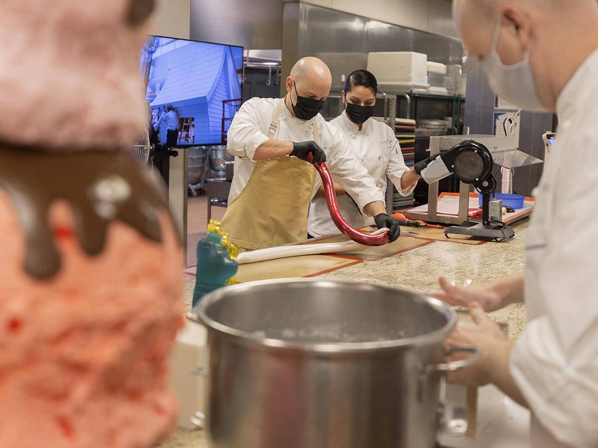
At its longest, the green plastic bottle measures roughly 23 centimeters.
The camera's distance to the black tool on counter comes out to 392 centimeters.
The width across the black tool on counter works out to 26 centimeters.
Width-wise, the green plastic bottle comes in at 11 centimeters.
